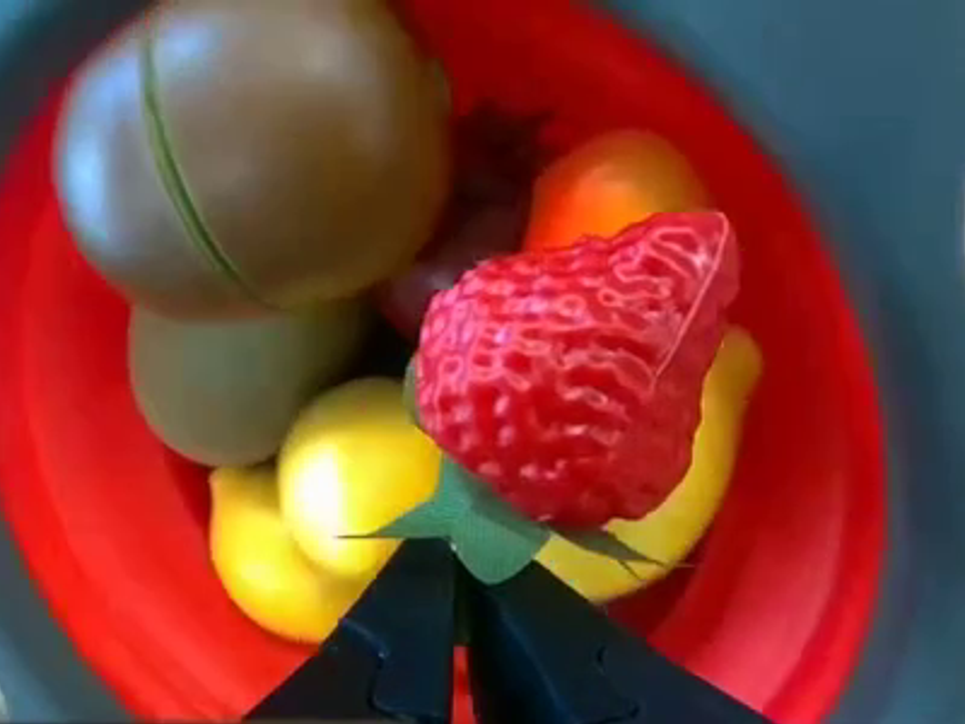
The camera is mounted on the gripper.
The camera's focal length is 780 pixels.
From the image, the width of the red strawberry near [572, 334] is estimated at 3.4 centimetres.
